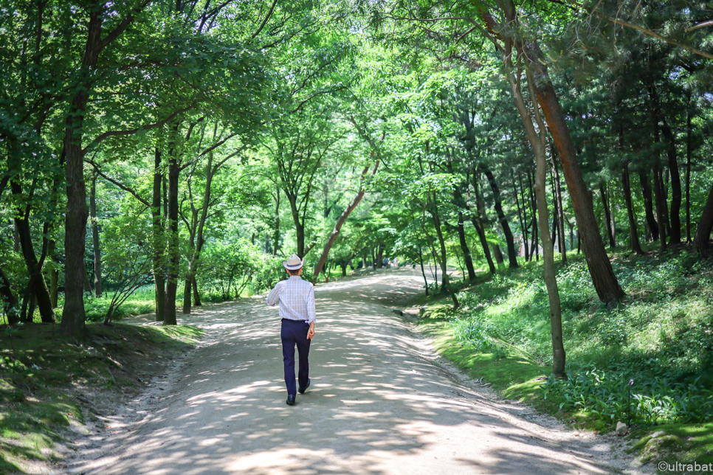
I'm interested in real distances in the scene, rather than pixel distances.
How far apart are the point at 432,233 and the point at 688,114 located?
12.2m

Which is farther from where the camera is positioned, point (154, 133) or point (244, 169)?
point (244, 169)

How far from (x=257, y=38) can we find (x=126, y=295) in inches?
309

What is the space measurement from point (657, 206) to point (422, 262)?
35.4ft

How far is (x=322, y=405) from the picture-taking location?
6.10 meters

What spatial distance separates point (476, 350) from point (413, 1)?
25.1 feet

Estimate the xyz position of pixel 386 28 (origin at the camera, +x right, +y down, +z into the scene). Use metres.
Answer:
(0.74, -5.18, 12.05)

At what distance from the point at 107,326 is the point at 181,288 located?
20.8m

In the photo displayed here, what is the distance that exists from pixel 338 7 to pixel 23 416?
9.03 metres

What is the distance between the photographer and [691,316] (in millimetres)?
9188

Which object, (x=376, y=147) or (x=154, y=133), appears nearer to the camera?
(x=154, y=133)

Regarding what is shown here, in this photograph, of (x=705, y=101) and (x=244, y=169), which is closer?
(x=705, y=101)

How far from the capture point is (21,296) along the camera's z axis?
43.9 ft

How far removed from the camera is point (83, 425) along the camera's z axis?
6.27 metres

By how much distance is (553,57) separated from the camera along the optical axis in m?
7.34

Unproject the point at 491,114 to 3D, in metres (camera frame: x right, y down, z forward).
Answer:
(5.78, -5.27, 20.88)

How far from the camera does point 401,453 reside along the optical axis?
4.44m

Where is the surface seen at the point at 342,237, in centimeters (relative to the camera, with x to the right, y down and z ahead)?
(-95, -3, 3394)

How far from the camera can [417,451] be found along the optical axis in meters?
4.50

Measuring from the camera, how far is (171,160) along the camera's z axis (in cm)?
1568

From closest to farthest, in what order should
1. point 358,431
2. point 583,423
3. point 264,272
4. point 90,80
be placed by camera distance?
point 358,431, point 583,423, point 90,80, point 264,272

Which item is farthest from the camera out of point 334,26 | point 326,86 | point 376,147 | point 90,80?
point 376,147

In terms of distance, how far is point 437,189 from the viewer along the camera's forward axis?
17250mm
